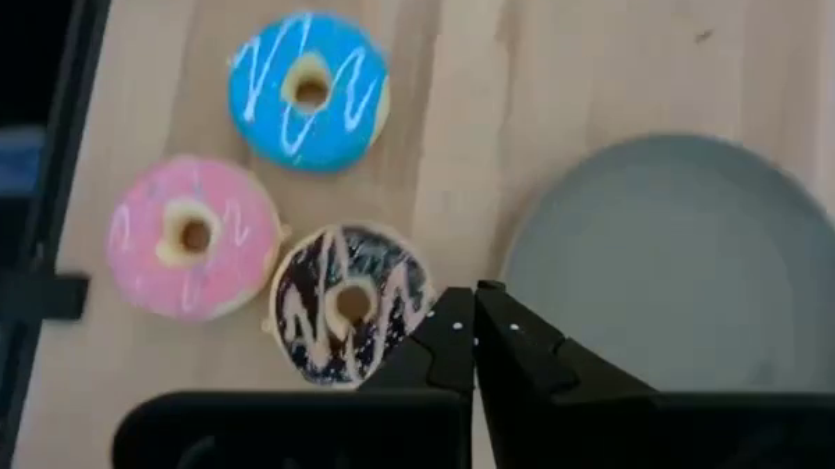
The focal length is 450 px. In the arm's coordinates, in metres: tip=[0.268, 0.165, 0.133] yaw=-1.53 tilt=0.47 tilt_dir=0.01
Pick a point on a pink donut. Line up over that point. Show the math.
Pink donut: at (195, 233)
Where the gripper would land: (442, 281)
Gap right in the image ~ -0.130 m
Gap up in the image ~ 0.024 m
Image right, in the arm's axes = (cos(yaw), sin(yaw)) = (cos(-1.53), sin(-1.53)) = (0.041, -0.999)
Image up, in the arm's axes = (-sin(yaw), cos(yaw)) = (0.999, 0.041)
Move = gap right * image right + gap up * image up = -0.130 * (0.041, -0.999) + 0.024 * (0.999, 0.041) = (0.019, 0.131) m
New position = tip + move = (0.268, 0.165) + (0.019, 0.131) = (0.287, 0.296) m
Distance to move = sqrt(0.019**2 + 0.131**2) = 0.132 m
Lined up before the move (within 0.02 m)? 0.132 >= 0.02, so no
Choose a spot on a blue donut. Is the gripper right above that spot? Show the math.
Blue donut: at (309, 49)
Where the gripper would land: (442, 281)
Gap right in the image ~ -0.070 m
Gap up in the image ~ 0.117 m
Image right, in the arm's axes = (cos(yaw), sin(yaw)) = (cos(-1.53), sin(-1.53)) = (0.041, -0.999)
Image up, in the arm's axes = (-sin(yaw), cos(yaw)) = (0.999, 0.041)
Move = gap right * image right + gap up * image up = -0.070 * (0.041, -0.999) + 0.117 * (0.999, 0.041) = (0.114, 0.075) m
New position = tip + move = (0.268, 0.165) + (0.114, 0.075) = (0.382, 0.240) m
Distance to move = sqrt(0.114**2 + 0.075**2) = 0.136 m
Lined up (within 0.02 m)? 0.136 >= 0.02, so no
